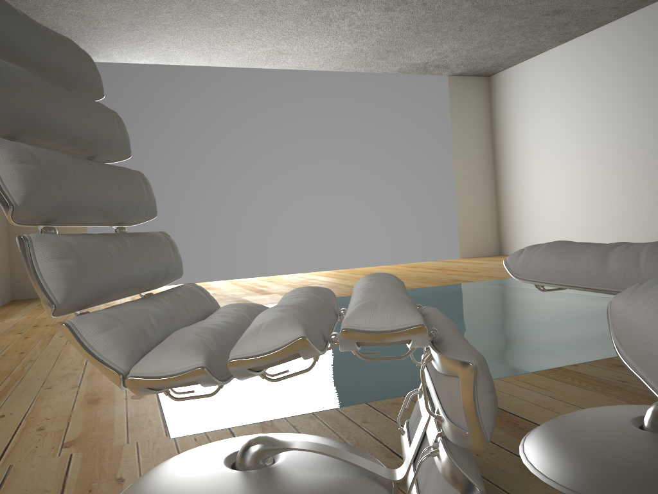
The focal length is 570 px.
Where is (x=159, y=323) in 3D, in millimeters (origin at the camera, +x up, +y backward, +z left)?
(-159, -965, 288)

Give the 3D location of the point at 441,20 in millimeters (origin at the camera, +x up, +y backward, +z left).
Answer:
(2027, -5531, -1095)

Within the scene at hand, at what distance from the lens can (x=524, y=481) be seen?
42.2 inches

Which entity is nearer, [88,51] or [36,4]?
[36,4]

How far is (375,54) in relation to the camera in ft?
21.2

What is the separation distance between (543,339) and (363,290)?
161cm

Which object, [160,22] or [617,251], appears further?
[160,22]

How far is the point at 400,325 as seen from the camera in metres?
0.80

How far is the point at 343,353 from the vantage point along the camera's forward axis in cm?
227

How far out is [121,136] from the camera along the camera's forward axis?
131cm

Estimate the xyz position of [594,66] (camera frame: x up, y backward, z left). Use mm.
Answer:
(1760, -6143, -2859)

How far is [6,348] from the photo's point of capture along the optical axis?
9.57ft

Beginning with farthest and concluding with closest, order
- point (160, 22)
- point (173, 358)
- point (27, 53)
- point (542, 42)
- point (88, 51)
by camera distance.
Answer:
1. point (542, 42)
2. point (88, 51)
3. point (160, 22)
4. point (27, 53)
5. point (173, 358)

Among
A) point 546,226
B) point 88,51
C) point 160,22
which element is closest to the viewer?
point 160,22

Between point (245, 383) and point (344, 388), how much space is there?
0.35m

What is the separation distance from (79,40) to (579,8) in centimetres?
479

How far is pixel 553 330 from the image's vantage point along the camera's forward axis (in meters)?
2.46

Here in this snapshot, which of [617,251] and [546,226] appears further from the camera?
[546,226]

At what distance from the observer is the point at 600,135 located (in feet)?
20.1

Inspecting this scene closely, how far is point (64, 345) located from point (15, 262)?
3.41 meters

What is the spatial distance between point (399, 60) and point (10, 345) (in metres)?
5.21

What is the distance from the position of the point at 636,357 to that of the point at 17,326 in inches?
158

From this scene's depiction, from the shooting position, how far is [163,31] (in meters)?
5.32
